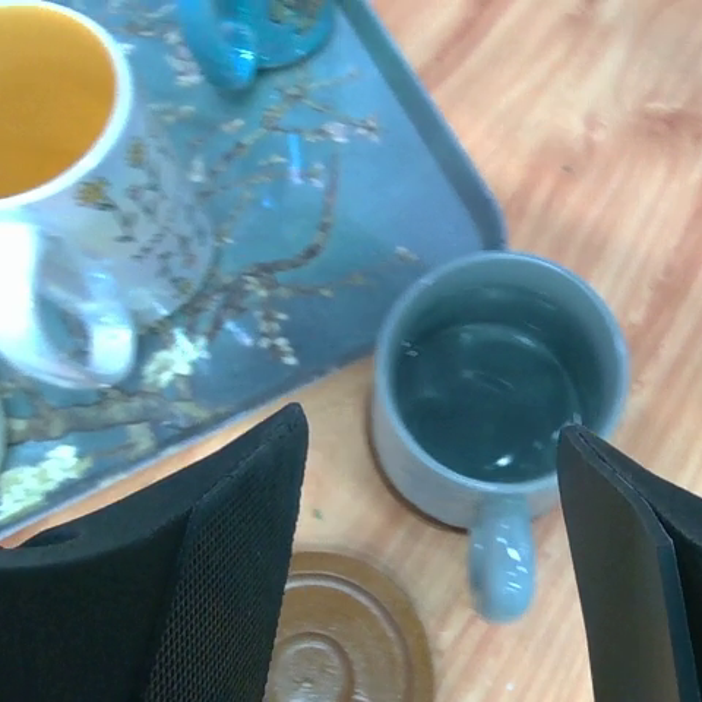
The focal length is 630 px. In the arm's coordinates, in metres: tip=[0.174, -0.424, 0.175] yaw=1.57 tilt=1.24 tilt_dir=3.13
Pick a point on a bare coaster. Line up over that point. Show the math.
Bare coaster: at (345, 645)
Going straight down, the gripper lands at: (423, 498)
Gap right in the image: about -0.032 m
Gap up in the image: about -0.055 m
Image right, in the arm's axes = (cos(yaw), sin(yaw)) = (cos(1.57), sin(1.57)) = (0.001, 1.000)
Image up, in the arm's axes = (-sin(yaw), cos(yaw)) = (-1.000, 0.001)
Move = gap right * image right + gap up * image up = -0.032 * (0.001, 1.000) + (-0.055) * (-1.000, 0.001) = (0.055, -0.032) m
New position = tip + move = (0.174, -0.424) + (0.055, -0.032) = (0.229, -0.456) m
Length of the move = sqrt(0.055^2 + (-0.032)^2) = 0.064 m
Lined up already (within 0.02 m)? 0.064 >= 0.02, so no
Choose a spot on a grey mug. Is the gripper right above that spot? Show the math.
Grey mug: at (496, 383)
Going straight down, the gripper lands at: (423, 498)
Gap right in the image: about 0.034 m
Gap up in the image: about 0.063 m
Image right, in the arm's axes = (cos(yaw), sin(yaw)) = (cos(1.57), sin(1.57)) = (0.001, 1.000)
Image up, in the arm's axes = (-sin(yaw), cos(yaw)) = (-1.000, 0.001)
Move = gap right * image right + gap up * image up = 0.034 * (0.001, 1.000) + 0.063 * (-1.000, 0.001) = (-0.063, 0.034) m
New position = tip + move = (0.174, -0.424) + (-0.063, 0.034) = (0.111, -0.390) m
Length of the move = sqrt((-0.063)^2 + 0.034^2) = 0.072 m
Lined up (within 0.02 m)? 0.072 >= 0.02, so no
